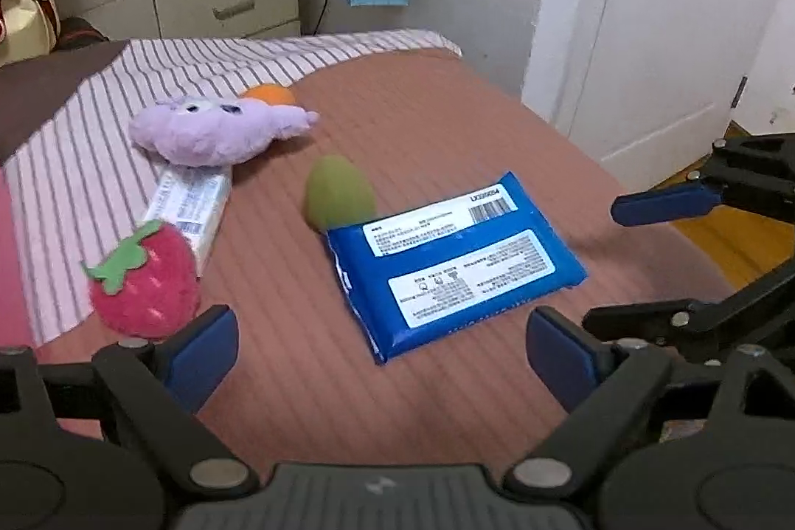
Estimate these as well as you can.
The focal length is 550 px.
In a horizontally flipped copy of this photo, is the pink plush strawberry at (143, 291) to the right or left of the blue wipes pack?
right
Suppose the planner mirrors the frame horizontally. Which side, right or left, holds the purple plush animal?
right
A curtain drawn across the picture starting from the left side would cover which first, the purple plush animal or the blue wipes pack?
the purple plush animal
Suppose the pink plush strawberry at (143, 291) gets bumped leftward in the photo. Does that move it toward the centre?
no
